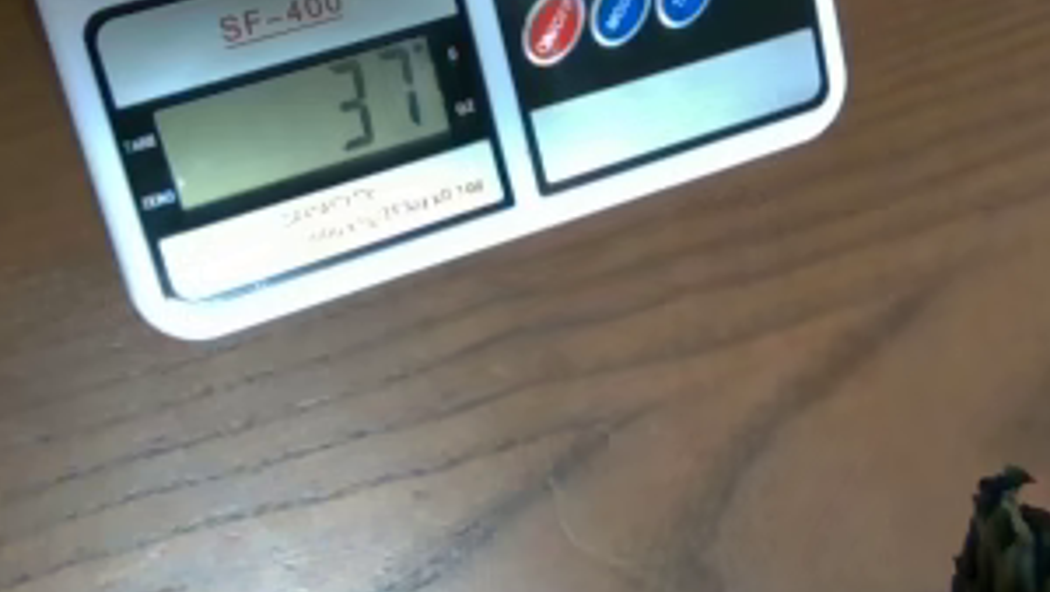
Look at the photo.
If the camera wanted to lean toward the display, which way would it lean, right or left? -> Left
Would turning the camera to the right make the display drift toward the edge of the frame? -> Yes
